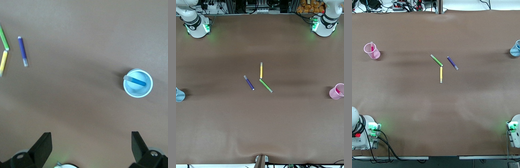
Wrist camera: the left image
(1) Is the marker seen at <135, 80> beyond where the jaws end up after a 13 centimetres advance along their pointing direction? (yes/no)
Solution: yes
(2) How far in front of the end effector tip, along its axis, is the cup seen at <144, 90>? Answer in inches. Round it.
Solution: Roughly 12 inches.
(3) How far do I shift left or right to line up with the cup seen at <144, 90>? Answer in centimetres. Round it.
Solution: 16 centimetres to the right, roughly.
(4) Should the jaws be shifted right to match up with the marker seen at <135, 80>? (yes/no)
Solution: yes
